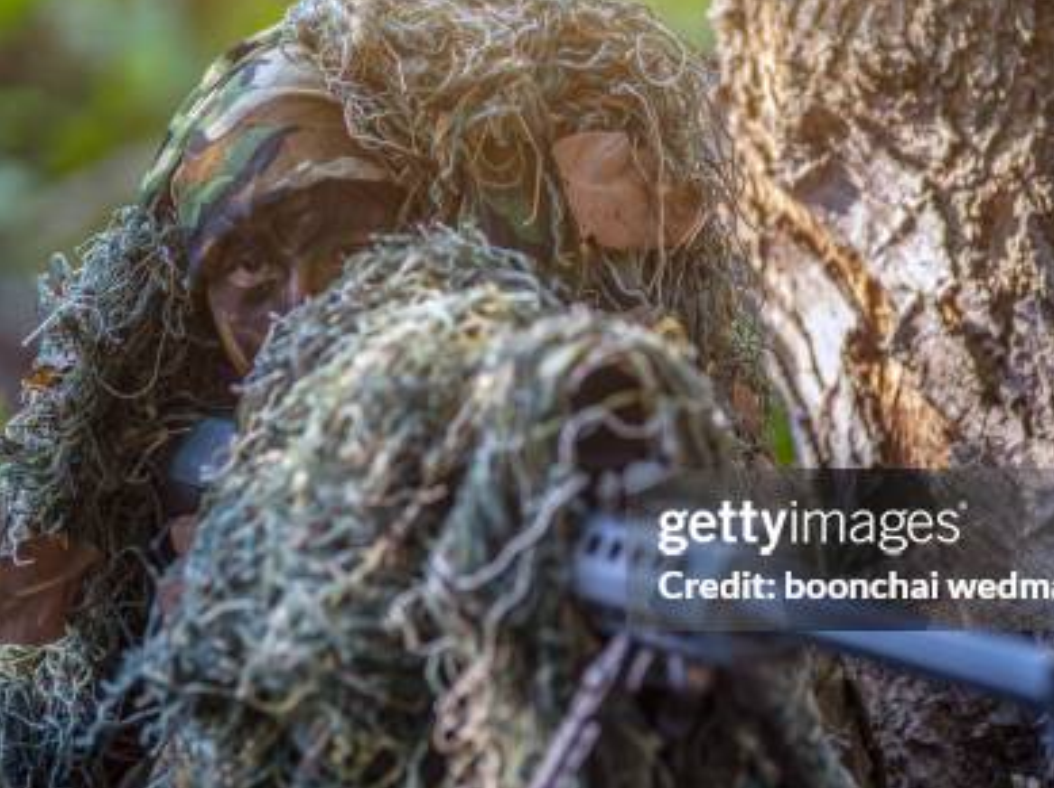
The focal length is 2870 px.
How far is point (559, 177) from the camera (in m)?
1.950
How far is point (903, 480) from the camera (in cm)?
225.5
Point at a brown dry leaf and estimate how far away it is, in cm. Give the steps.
Location: (621, 196)
Edge pixels: (554, 144), (686, 242)
Size in the image = √((686 − 554)² + (242 − 144)²) = 164 px
True size ≈ 11.2 cm
Depth = focal length × true size ÷ size in the image = 2870 × 11.2 ÷ 164 = 196.0 cm
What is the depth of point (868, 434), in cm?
229.9
